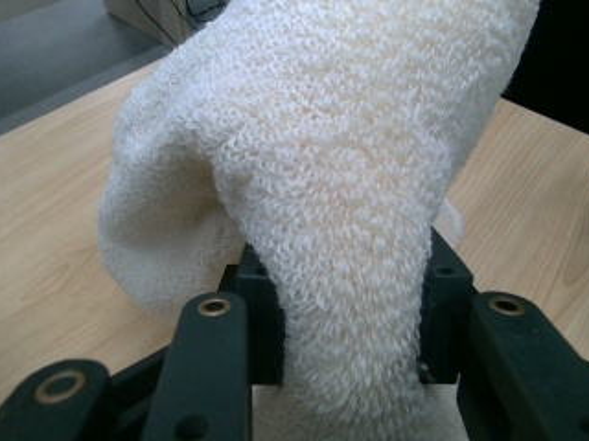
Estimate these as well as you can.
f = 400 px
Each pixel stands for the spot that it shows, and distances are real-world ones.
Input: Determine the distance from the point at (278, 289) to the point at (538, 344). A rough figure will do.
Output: 4 cm
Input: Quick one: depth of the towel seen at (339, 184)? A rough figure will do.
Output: 8 cm
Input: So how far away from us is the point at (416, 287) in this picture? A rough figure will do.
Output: 8 cm
